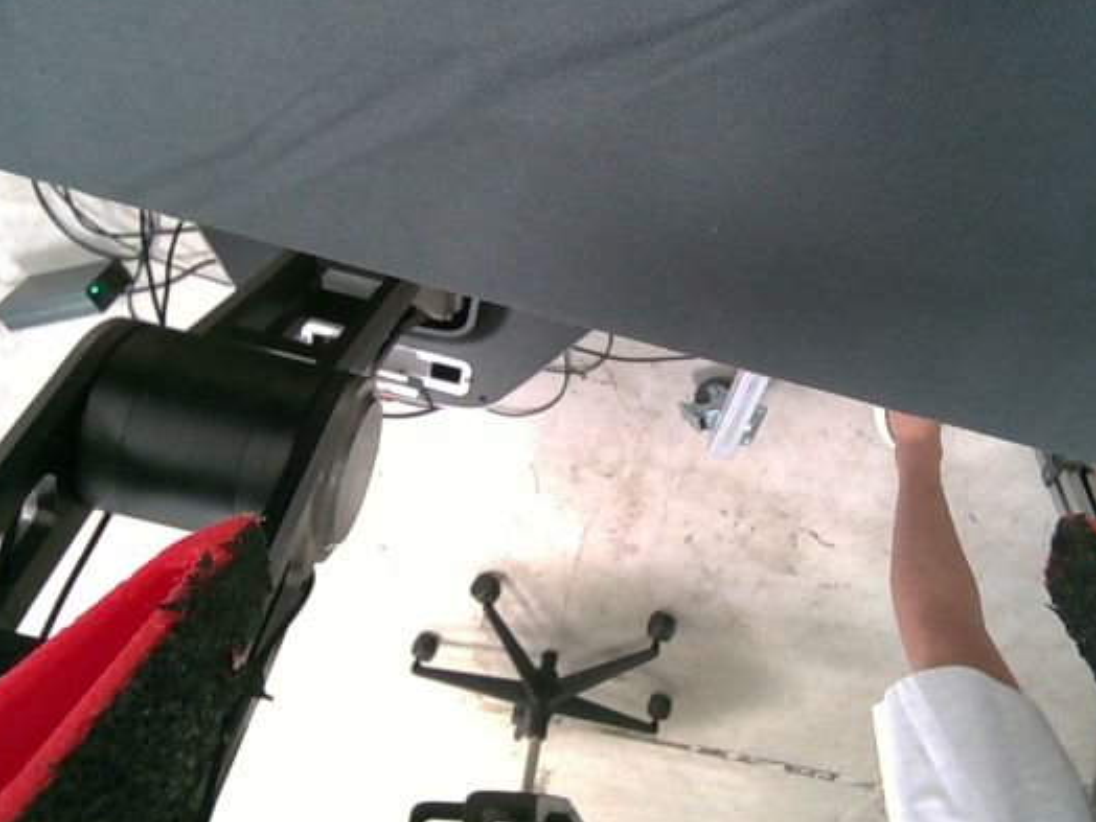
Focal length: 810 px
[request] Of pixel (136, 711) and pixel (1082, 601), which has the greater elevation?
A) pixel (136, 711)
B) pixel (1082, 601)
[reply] A
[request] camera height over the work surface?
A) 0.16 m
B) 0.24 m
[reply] A
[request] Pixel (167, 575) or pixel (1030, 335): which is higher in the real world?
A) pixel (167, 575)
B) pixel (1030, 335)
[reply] A
